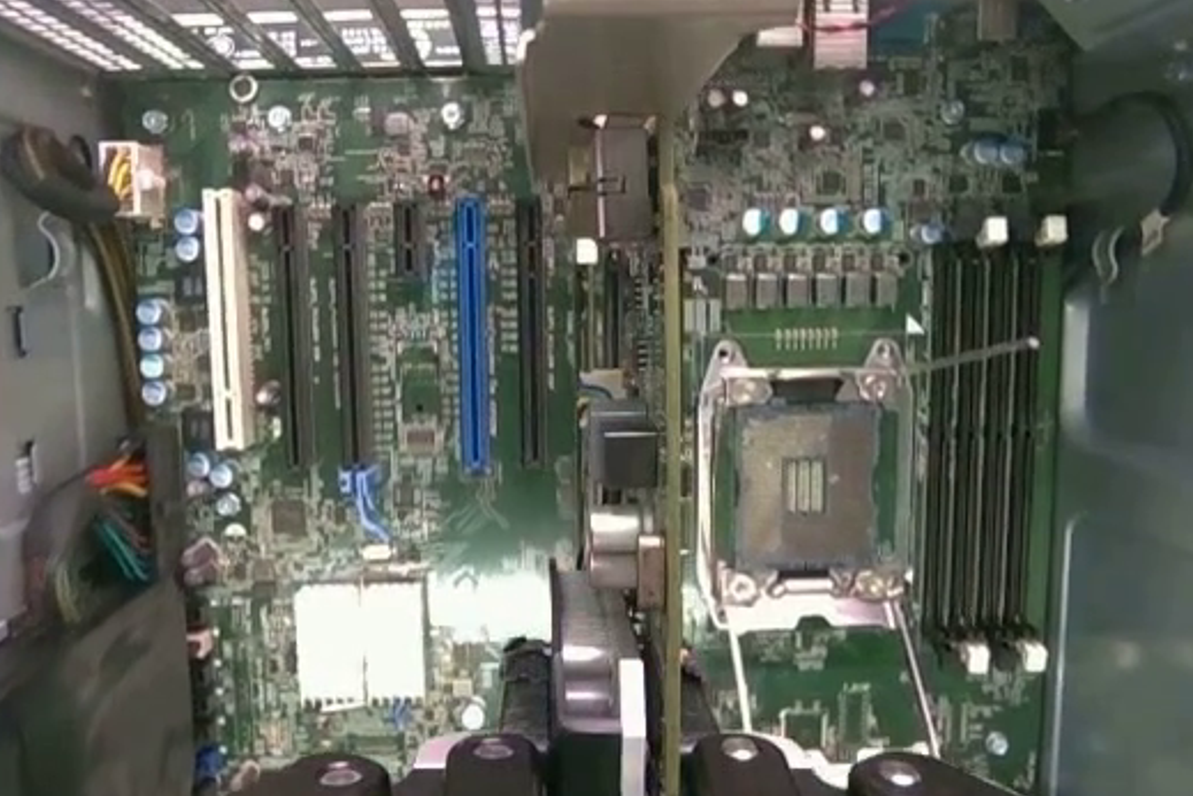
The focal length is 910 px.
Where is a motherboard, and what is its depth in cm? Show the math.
Location: (382, 334)
Edges: (148, 398), (1051, 398)
Span in the image = 1051 - 148 = 903 px
Physical span ≈ 31.3 cm
Depth = focal length × physical span / span in the image = 910 × 31.3 / 903 = 31.5 cm
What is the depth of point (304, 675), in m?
0.320
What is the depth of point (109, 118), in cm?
30.0
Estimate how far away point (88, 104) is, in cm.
29.1
